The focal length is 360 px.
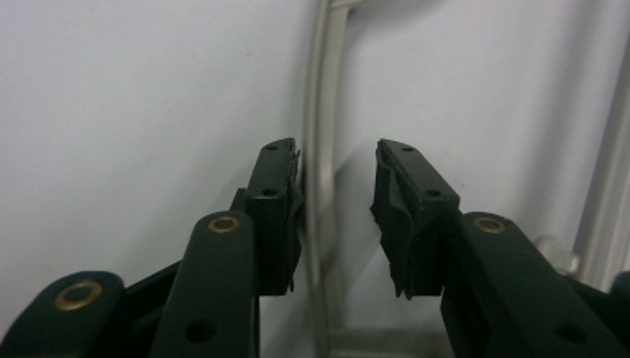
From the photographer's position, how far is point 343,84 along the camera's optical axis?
4.68 inches

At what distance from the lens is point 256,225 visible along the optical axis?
0.076m

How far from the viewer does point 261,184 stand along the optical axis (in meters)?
0.079

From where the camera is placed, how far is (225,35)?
12.4cm

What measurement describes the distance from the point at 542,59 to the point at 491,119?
2.9cm

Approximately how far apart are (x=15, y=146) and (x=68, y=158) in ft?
0.062

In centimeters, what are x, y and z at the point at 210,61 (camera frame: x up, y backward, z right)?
(4.0, -12.2, -3.6)

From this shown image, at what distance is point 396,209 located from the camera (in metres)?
0.080

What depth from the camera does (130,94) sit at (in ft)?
0.394

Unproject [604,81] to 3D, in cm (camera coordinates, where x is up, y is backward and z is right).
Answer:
(3.3, -12.0, 9.8)

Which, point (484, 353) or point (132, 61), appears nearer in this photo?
point (484, 353)

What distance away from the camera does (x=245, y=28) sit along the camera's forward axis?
0.125 meters

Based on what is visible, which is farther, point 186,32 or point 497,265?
point 186,32

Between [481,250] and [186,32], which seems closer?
[481,250]

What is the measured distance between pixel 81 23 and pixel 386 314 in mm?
141

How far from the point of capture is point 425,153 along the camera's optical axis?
115 mm

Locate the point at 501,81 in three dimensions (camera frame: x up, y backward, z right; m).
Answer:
(0.033, -0.120, 0.063)

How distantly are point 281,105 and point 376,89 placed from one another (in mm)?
32

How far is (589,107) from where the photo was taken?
0.118 meters

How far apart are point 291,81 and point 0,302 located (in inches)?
4.49

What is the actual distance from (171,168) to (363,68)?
7.2 centimetres
